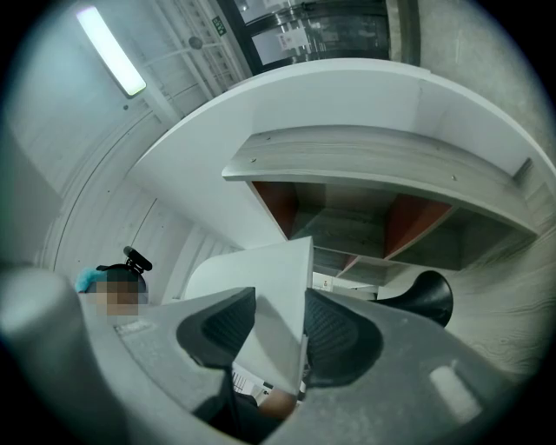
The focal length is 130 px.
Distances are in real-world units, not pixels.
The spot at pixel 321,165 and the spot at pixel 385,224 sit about 306mm from each other.
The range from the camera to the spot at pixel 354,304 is 71mm.
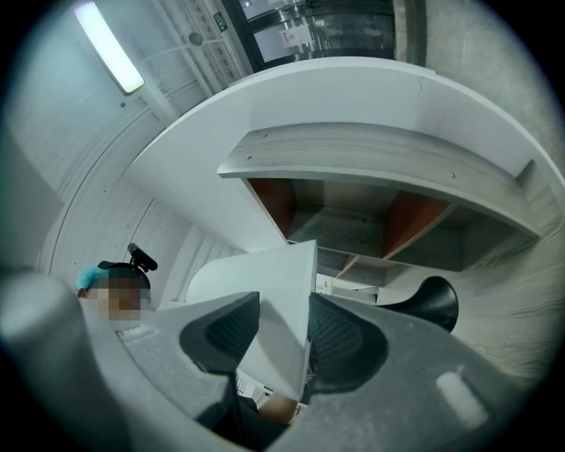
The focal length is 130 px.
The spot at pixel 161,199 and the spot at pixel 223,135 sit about 1487mm from each other.
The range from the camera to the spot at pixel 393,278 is 620mm.
